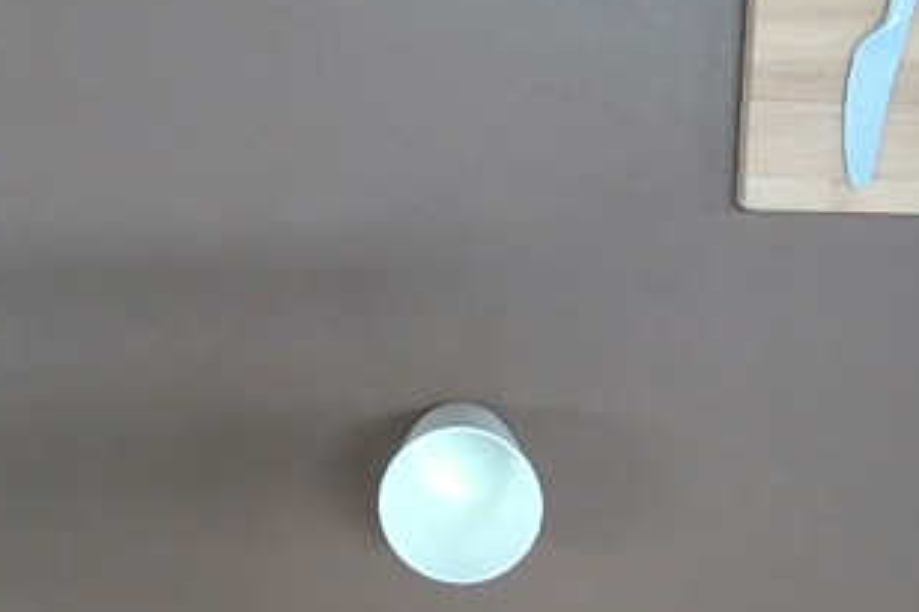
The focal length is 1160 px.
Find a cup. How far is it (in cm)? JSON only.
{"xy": [458, 503], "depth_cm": 53.5}
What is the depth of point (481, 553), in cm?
53.5
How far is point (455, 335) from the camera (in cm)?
60.7
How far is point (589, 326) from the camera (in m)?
0.60
